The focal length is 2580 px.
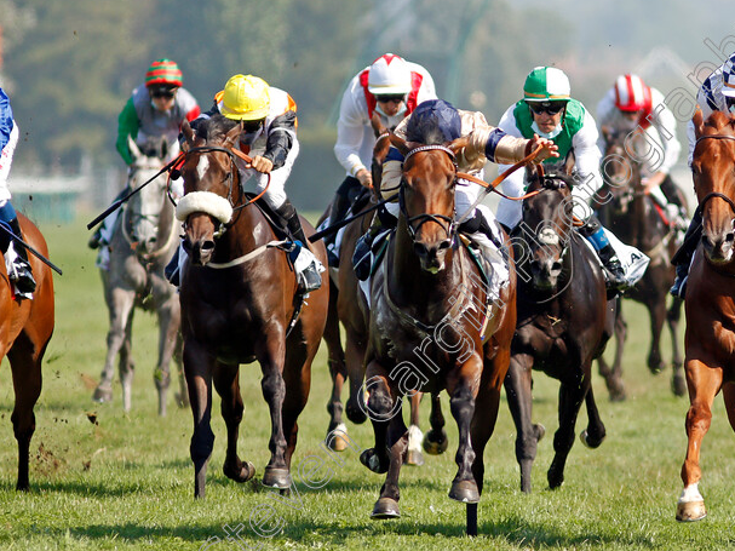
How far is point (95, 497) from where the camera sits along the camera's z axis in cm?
1510

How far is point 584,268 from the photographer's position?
16.1 meters

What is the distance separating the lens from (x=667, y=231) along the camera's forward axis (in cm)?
2476

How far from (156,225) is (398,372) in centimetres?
1036

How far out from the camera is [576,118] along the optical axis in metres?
16.2

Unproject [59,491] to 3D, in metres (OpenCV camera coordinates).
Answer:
(-1.84, 1.29, 15.41)

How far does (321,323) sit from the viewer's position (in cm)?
1641

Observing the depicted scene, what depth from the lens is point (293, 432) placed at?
639 inches

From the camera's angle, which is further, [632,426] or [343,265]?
[632,426]

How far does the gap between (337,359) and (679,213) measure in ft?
24.4

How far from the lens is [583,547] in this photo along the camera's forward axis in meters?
12.6

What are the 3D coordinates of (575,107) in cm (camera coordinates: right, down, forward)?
(131, -106, 1625)

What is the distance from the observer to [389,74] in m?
16.7

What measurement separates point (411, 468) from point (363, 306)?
4.13 meters

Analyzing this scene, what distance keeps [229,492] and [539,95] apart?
10.0 ft

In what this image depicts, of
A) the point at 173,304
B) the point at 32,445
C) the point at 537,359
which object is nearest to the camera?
the point at 537,359

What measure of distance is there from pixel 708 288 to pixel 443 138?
171 cm

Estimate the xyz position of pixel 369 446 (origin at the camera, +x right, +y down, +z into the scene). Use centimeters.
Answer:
(2, 130, 1964)

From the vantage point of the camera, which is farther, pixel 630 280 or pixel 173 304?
pixel 173 304

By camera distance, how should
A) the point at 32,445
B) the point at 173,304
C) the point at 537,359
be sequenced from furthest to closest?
the point at 173,304 > the point at 32,445 > the point at 537,359

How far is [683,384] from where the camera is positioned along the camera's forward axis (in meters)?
24.6

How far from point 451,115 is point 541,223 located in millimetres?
2926

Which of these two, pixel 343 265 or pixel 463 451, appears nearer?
pixel 463 451
